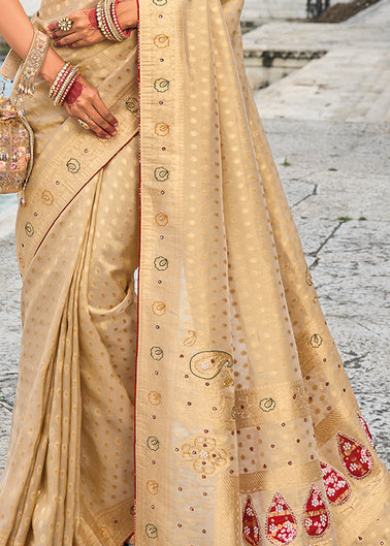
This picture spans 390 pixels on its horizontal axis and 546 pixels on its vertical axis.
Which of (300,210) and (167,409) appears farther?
(300,210)

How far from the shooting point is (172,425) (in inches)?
72.0

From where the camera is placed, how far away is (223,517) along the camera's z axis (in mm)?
1818

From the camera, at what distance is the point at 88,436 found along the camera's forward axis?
6.41 ft

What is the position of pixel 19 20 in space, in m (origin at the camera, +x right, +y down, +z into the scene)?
(-0.31, -0.45, 1.90)

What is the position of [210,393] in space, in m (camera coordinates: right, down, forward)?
(0.03, 0.20, 1.82)

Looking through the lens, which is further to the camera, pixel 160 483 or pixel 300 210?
pixel 300 210

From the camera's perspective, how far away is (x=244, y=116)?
189 cm

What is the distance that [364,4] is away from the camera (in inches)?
718

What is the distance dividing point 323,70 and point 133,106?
26.3 feet

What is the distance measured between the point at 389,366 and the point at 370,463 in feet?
3.79

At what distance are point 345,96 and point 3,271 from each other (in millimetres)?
4736

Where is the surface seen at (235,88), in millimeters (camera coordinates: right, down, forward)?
(71, -319, 1883)

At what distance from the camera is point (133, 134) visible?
1.89 metres

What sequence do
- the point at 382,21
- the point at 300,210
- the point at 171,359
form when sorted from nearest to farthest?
the point at 171,359
the point at 300,210
the point at 382,21

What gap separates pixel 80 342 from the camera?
74.5 inches

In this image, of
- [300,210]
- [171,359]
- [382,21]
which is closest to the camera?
[171,359]

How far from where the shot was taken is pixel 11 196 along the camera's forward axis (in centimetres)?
865

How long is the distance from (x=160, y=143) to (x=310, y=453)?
1.94ft

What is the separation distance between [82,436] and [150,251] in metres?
0.36

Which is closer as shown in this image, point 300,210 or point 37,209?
point 37,209

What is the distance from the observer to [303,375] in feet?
6.67

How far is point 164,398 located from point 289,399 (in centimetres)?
22
